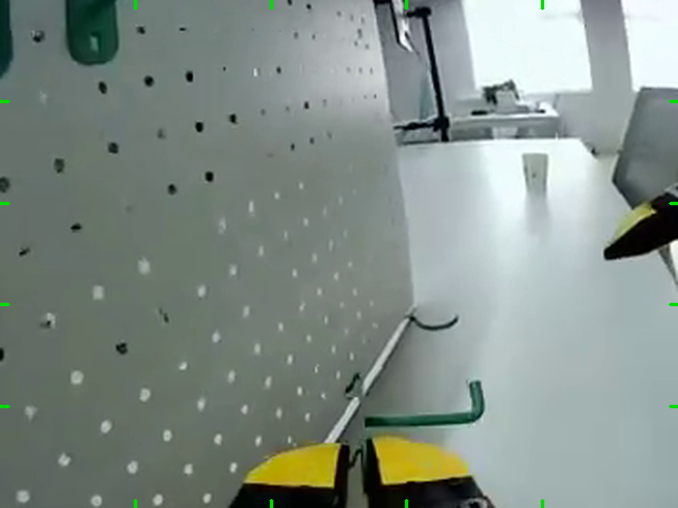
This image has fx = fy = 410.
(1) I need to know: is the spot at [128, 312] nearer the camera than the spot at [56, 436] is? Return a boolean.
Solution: False
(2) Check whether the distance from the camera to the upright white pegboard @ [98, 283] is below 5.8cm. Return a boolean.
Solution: False
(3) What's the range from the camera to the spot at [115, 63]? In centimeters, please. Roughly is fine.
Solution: Around 14cm.
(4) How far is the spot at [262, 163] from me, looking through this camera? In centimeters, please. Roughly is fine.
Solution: Around 23cm.
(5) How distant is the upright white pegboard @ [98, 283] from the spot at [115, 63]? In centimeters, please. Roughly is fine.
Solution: Around 9cm.
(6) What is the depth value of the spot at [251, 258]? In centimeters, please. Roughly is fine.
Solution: Around 22cm.
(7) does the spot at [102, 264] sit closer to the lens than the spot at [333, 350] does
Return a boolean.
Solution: True
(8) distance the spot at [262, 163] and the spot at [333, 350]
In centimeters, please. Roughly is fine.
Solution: Around 16cm.
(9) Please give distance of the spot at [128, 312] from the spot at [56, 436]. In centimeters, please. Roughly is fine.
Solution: Around 6cm.
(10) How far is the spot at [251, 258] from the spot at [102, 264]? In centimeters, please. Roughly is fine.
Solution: Around 9cm.
